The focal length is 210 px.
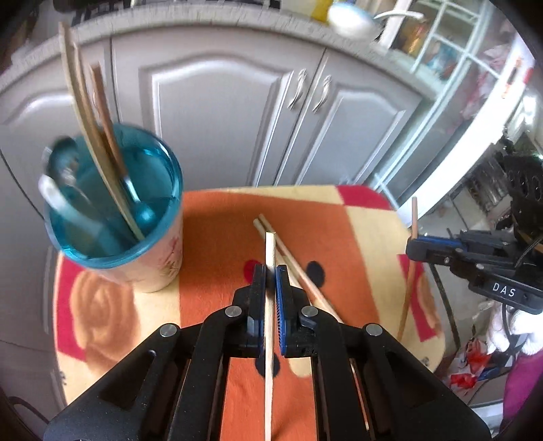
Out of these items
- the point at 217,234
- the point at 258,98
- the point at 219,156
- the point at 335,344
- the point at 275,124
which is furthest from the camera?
the point at 219,156

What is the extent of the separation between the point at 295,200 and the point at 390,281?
20.0 centimetres

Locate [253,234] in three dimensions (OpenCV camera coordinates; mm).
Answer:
(-20, 16, 272)

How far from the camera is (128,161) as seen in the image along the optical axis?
15.8 cm

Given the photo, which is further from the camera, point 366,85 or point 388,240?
point 366,85

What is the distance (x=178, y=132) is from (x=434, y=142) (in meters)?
0.935

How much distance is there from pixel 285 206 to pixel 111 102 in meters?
0.417

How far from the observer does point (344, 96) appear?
1.496 feet

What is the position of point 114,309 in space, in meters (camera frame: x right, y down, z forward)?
(-0.173, 0.099, 0.173)

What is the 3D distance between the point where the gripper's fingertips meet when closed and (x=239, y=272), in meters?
0.116

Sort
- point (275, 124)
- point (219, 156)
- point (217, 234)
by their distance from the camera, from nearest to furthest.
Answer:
point (217, 234) < point (275, 124) < point (219, 156)

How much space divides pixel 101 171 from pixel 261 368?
229mm

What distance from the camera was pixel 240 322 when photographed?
7.7 centimetres

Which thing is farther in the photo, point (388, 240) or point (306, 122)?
point (306, 122)

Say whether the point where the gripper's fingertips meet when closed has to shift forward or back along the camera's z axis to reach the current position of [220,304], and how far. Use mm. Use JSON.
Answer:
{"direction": "forward", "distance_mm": 82}

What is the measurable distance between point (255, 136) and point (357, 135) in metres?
0.342

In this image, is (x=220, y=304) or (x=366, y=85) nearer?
(x=220, y=304)

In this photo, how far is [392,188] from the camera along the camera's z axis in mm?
861

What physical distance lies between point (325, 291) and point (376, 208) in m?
0.210

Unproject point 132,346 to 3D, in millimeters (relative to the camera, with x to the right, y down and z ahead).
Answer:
(-144, 133, 158)

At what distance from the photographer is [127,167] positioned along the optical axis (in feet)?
0.520

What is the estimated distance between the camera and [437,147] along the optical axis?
65.2 cm

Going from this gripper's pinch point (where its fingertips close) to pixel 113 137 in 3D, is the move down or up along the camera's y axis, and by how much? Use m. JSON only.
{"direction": "up", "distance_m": 0.103}

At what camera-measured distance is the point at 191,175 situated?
1.830 feet

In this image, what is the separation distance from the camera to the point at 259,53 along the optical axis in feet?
1.044

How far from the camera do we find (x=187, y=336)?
0.068m

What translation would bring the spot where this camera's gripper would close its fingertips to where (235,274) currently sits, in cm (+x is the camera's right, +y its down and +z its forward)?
(-3.8, 2.7, 10.6)
